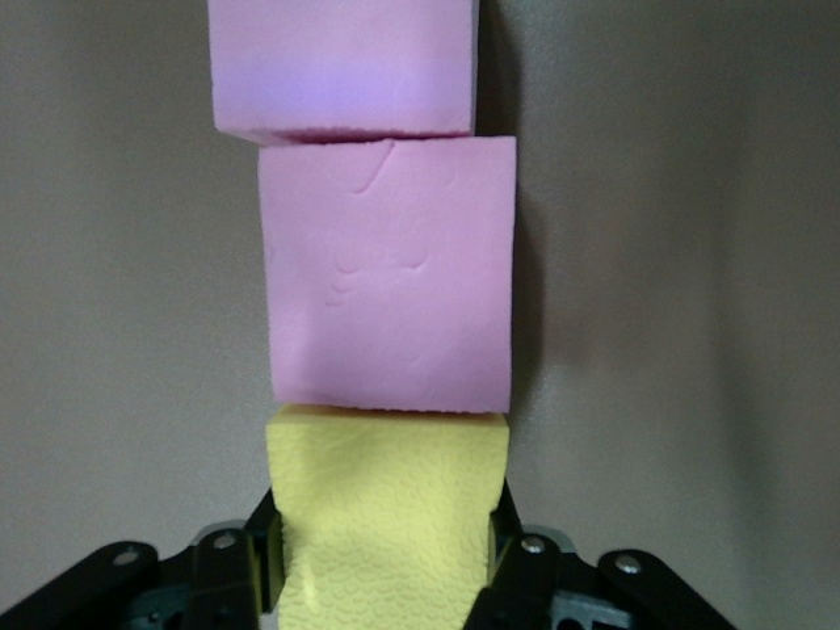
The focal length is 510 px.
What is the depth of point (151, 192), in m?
0.174
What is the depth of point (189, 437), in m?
0.191
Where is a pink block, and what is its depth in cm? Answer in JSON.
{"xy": [389, 232], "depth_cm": 11.8}
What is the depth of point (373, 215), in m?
0.118
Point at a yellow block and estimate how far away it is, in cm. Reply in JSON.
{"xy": [386, 498], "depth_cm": 12.6}
